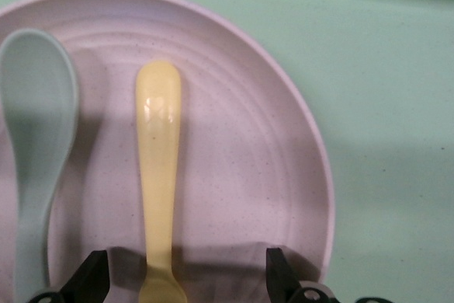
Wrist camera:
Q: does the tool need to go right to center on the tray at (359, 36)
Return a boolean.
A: true
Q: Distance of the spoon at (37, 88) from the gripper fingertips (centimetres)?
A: 11 cm
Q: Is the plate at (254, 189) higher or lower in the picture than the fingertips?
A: higher
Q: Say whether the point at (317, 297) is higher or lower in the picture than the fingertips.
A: lower
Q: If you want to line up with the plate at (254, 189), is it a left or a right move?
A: right
